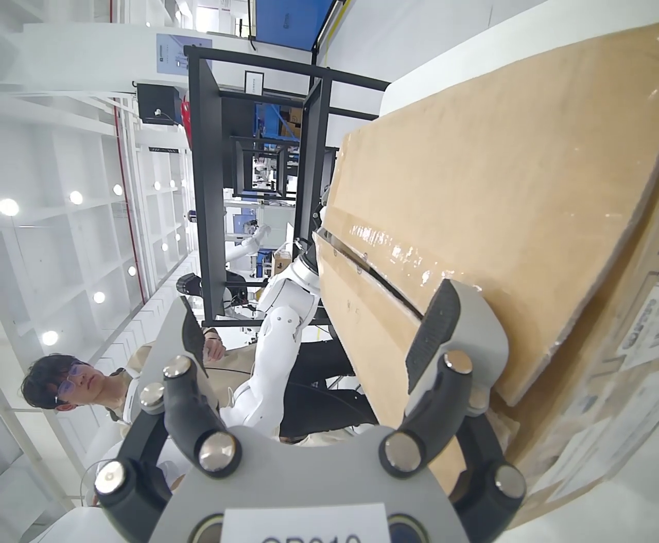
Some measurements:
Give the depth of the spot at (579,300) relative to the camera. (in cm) approx. 7.0 cm
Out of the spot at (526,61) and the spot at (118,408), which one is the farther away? the spot at (118,408)
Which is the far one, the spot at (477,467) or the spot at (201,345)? the spot at (201,345)
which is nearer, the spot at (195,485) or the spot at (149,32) the spot at (195,485)
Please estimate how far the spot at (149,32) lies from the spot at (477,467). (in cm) approx. 425.9 cm
